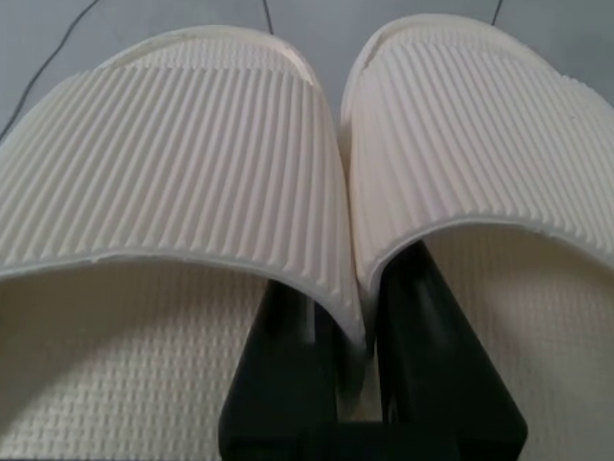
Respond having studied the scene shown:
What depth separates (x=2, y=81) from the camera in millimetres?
980

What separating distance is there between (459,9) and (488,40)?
14.4 centimetres

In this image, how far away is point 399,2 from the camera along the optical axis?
33.3cm

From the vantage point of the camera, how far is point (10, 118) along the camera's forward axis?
952 millimetres

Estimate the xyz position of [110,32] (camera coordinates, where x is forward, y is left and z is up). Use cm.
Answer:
(98.0, 42.7, 43.0)

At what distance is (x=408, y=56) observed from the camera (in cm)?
14.6

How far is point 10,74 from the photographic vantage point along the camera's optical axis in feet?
3.22

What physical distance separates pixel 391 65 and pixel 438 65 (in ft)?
0.05

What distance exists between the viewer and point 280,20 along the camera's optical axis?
50.5 cm

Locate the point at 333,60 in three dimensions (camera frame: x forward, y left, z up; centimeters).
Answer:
(47.7, -2.8, 18.0)

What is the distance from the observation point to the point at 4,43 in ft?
3.32

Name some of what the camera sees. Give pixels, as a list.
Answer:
- ribbed cream slippers (137,188)

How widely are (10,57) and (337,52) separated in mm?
895

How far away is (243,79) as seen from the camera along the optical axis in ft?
0.44
